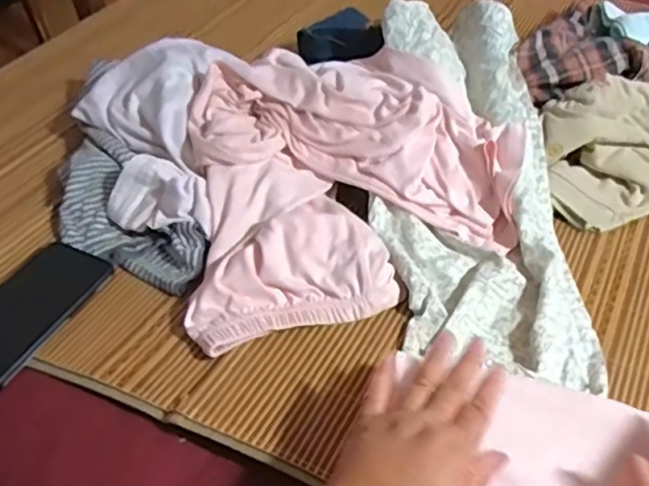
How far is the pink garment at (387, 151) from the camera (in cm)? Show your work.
Endpoints: (190, 161), (522, 161)
Real size ≈ 35.4 cm
Size in the image = 522 - 190 = 332 px
Focal length ≈ 640 px
Depth = focal length * real size / size in the image = 640 * 35.4 / 332 = 68.2 cm
